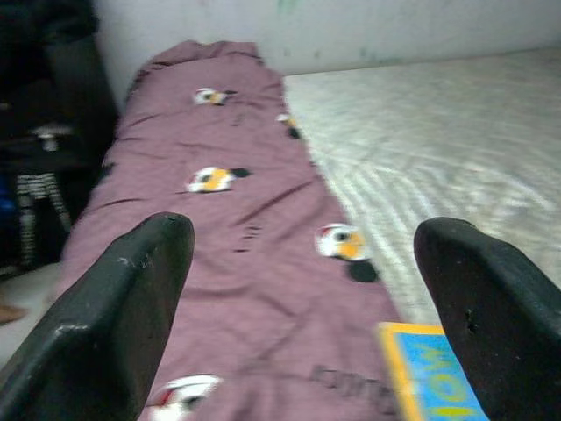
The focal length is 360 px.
Question: Assess if pixel (405,237) is at a larger distance from the camera than the book at (429,376).
Answer: yes

Question: What's the depth to pixel (244,227)?
Answer: 599mm

Question: What distance is pixel (400,113) from the camera at?
Answer: 995mm

Question: In this picture, how far from the camera is pixel (372,162)?
Answer: 790mm

